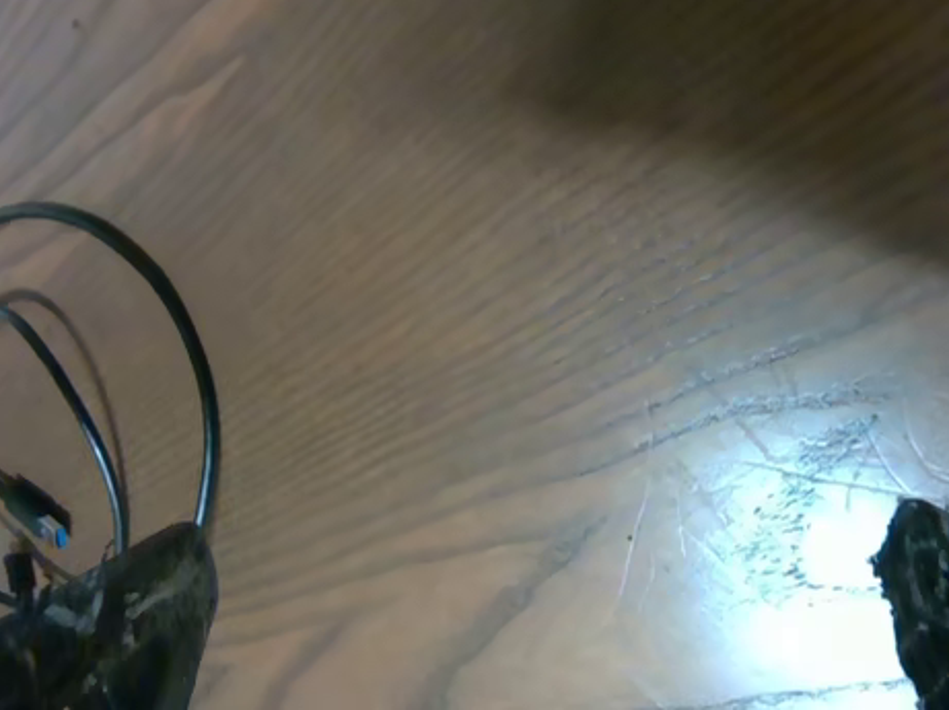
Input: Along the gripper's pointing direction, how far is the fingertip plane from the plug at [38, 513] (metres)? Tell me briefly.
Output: Looks like 0.176 meters.
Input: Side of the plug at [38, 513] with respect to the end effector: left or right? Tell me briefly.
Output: From what I can see, left.
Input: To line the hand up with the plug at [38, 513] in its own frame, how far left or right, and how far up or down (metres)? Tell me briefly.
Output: Shift 0.233 meters left and 0.135 meters down.
